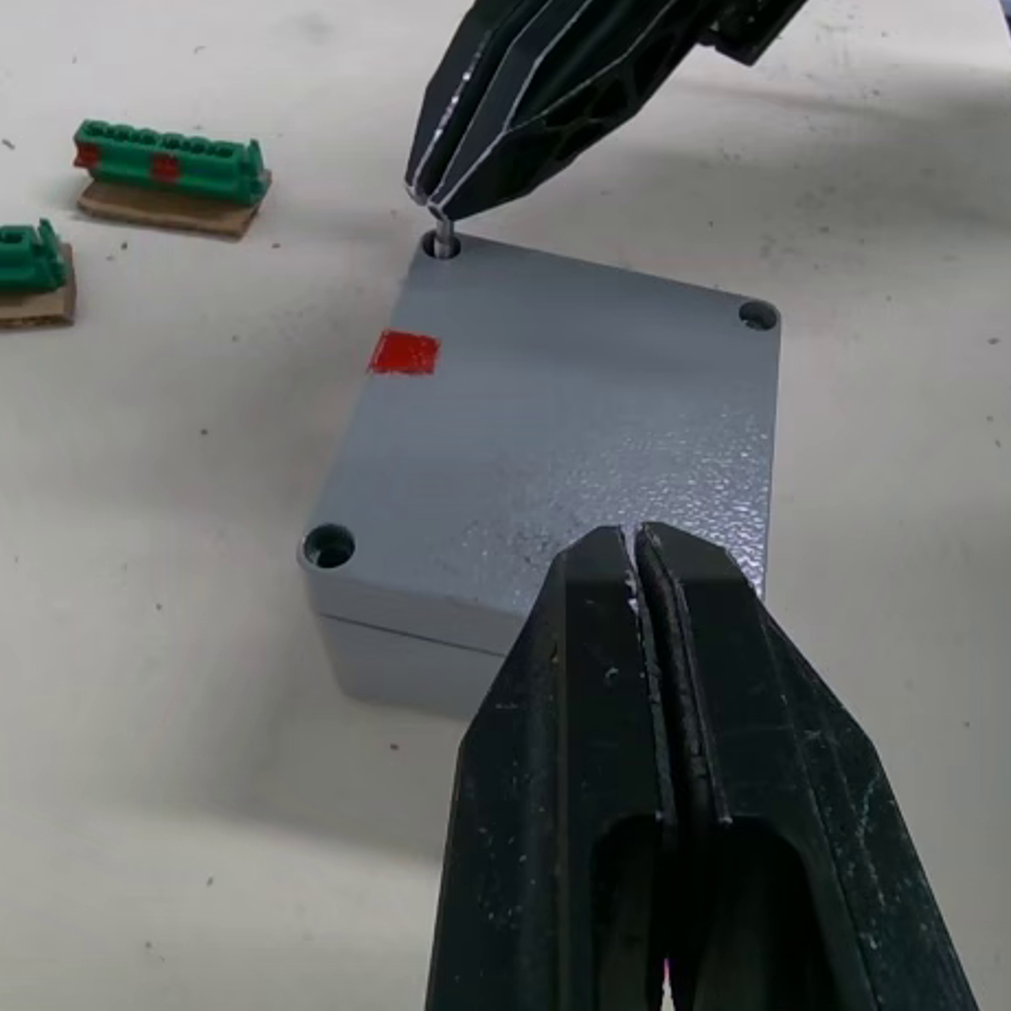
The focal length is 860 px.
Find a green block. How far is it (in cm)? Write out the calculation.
Pixel: (121, 154)
Opposite edges: (78, 150), (265, 175)
Span in the image = sqrt((265 - 78)^2 + (175 - 150)^2) = 189 px
True span ≈ 4.9 cm
Depth = focal length * true span / span in the image = 860 * 4.9 / 189 = 22.3 cm
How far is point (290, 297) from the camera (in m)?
0.228
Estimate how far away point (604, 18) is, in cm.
14.1
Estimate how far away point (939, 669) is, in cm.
19.3
